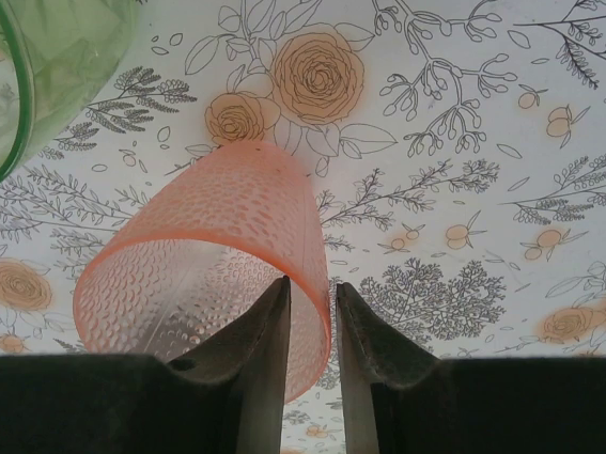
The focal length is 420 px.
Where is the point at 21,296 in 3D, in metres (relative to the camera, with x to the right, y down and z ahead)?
(-0.171, 0.042, 0.258)

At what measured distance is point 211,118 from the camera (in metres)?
0.19

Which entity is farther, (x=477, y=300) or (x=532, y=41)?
(x=477, y=300)

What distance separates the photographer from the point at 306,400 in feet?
0.97

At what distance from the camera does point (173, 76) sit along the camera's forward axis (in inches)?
7.14

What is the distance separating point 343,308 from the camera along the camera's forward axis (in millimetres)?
121

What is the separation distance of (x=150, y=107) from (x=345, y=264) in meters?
0.12

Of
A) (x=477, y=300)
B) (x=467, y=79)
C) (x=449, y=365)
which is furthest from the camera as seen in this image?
(x=477, y=300)

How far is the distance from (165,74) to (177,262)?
0.263ft

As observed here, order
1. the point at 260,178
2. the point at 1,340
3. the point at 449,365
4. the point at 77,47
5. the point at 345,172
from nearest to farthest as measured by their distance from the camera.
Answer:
the point at 449,365
the point at 77,47
the point at 260,178
the point at 345,172
the point at 1,340

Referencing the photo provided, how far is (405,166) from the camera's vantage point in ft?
0.64

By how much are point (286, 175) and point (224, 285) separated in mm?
59

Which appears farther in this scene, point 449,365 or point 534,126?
point 534,126

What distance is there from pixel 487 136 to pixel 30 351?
1.020ft

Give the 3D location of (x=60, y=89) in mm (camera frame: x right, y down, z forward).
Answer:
(-63, -36, 112)

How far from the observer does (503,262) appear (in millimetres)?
221

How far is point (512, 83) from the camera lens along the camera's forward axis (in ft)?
0.57

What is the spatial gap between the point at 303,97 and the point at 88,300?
0.12m

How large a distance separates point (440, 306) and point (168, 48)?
0.19 metres

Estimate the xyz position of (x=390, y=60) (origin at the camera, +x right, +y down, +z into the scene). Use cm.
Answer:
(3.6, -6.8, 17.2)

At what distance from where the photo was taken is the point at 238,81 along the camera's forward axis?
0.18 m

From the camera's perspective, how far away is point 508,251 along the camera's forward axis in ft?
0.71

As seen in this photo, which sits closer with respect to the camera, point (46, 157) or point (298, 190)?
point (298, 190)
